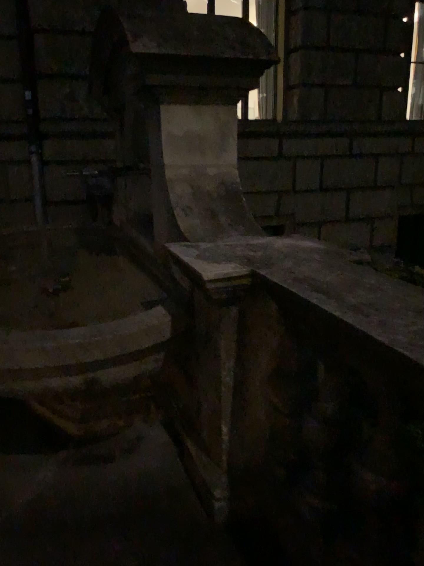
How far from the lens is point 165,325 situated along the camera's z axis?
1.88 meters

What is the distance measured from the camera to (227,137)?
7.98ft

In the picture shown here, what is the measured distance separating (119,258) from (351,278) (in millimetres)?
2877

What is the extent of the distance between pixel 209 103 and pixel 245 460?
1671 mm

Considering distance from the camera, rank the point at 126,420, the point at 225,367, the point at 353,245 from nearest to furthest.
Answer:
the point at 225,367 < the point at 353,245 < the point at 126,420

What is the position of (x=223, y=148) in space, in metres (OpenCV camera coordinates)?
(0.06, -0.66, 2.43)

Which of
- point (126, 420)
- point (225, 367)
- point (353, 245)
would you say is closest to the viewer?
point (225, 367)

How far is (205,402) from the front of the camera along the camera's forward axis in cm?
191

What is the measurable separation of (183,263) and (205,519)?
105cm

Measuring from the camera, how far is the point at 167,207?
2.47 metres

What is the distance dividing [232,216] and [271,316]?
0.73 meters

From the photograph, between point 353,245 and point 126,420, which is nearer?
point 353,245

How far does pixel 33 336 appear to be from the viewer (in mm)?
1700

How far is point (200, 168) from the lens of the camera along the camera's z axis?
240cm

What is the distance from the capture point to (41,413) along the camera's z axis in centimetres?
257

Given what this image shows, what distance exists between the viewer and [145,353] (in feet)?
6.13

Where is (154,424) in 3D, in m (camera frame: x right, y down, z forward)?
(-0.30, 0.79, 2.54)

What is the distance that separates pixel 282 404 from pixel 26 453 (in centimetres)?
137

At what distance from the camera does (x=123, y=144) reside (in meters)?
3.51

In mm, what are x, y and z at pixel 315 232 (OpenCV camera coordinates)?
(475, -202, 2139)

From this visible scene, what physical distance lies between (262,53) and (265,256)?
1.20 meters

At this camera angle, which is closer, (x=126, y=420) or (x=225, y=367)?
(x=225, y=367)
